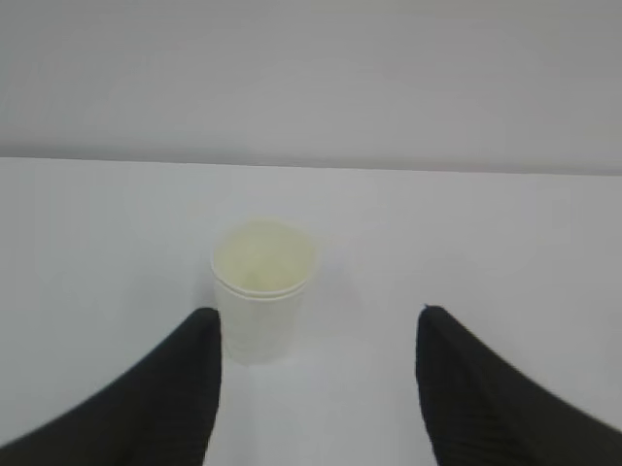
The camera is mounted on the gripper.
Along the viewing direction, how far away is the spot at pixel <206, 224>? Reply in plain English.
I'd estimate 45.4 cm.
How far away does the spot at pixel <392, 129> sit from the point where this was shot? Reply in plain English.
Roughly 55.0 cm from the viewpoint.
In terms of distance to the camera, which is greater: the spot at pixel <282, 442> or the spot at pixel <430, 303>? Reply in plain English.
The spot at pixel <430, 303> sits farther back.
